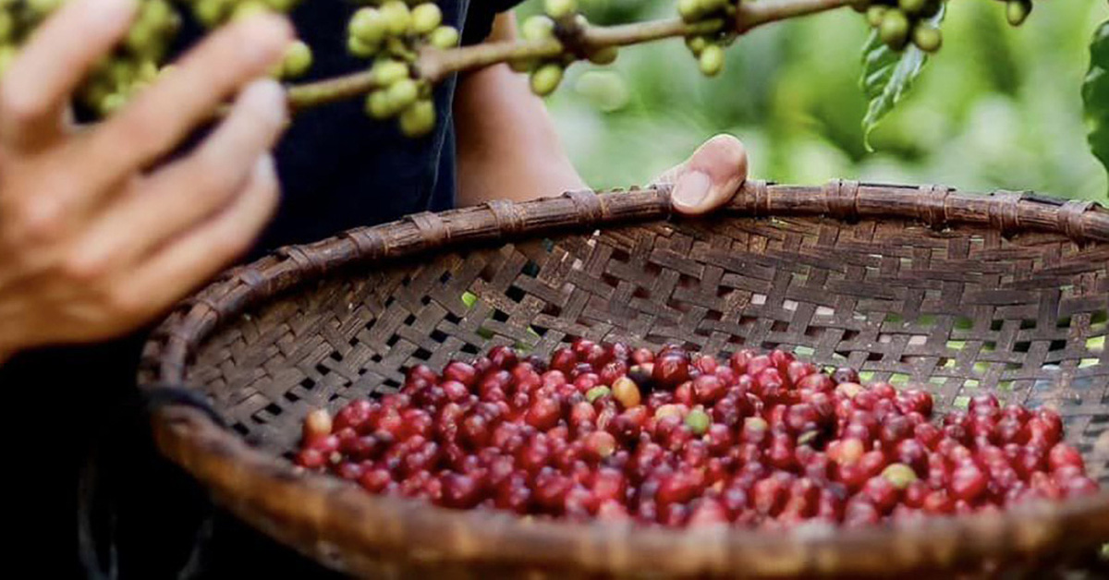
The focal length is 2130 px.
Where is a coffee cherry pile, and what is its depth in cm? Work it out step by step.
Pixel: (688, 440)
Edges: (306, 428), (1077, 456)
Size in the image = √((1077 − 306)² + (456 − 428)²) = 772 px
Real size ≈ 40.0 cm
Depth = focal length × real size ÷ size in the image = 2130 × 40.0 ÷ 772 = 110.4 cm
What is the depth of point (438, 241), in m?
1.213
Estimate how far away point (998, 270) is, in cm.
121.0
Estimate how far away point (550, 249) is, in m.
1.260
